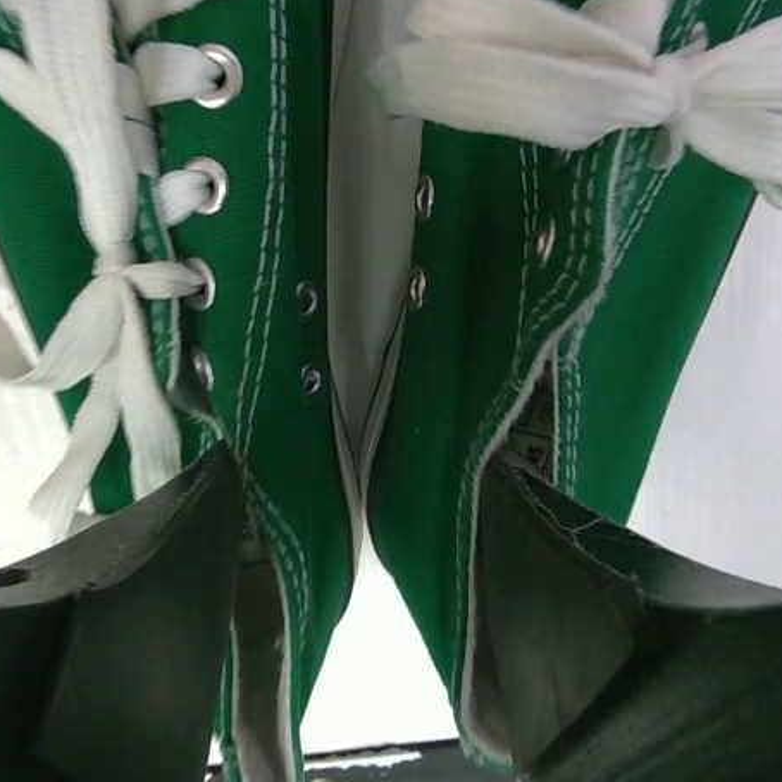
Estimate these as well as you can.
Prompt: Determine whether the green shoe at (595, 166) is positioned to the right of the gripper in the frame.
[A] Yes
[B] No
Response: A

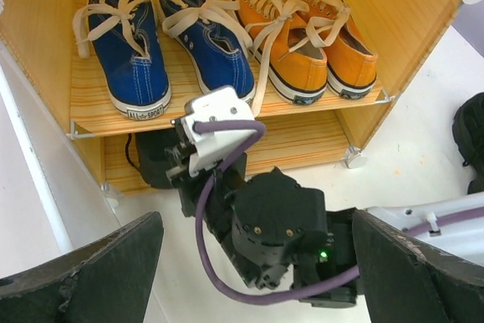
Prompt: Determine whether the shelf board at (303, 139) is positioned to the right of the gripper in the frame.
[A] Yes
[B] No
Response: A

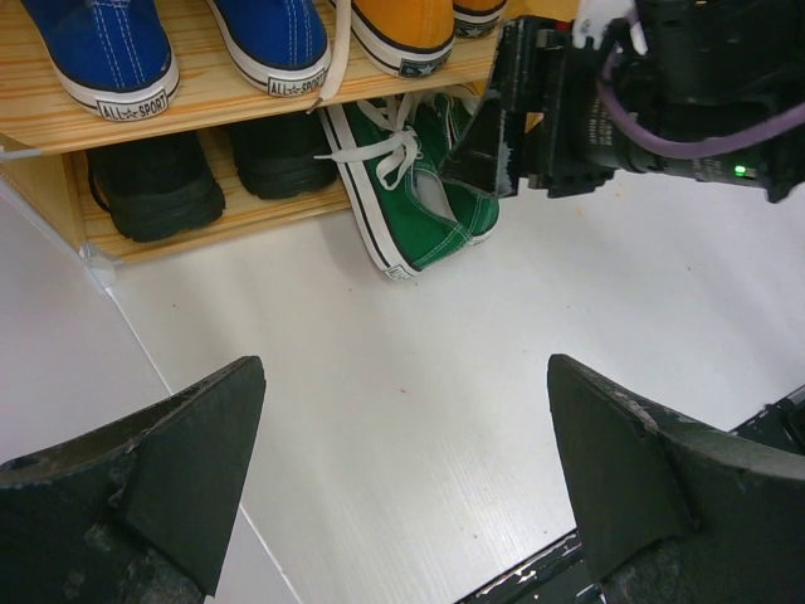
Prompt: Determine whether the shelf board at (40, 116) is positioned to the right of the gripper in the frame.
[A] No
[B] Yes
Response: A

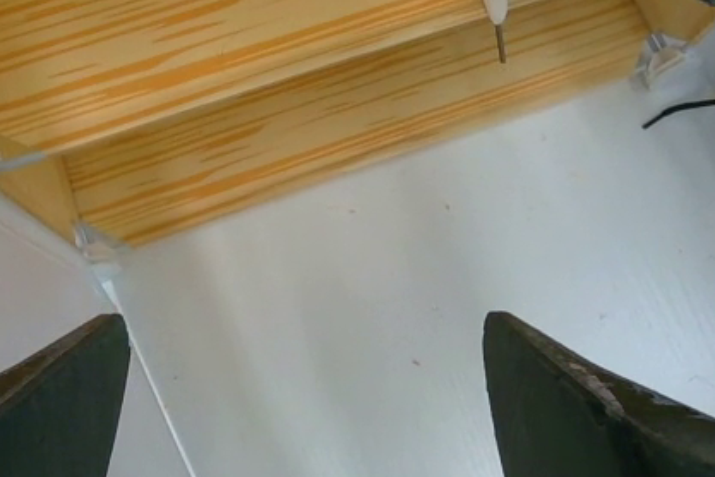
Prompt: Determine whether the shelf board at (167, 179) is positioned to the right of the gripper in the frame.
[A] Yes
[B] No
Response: B

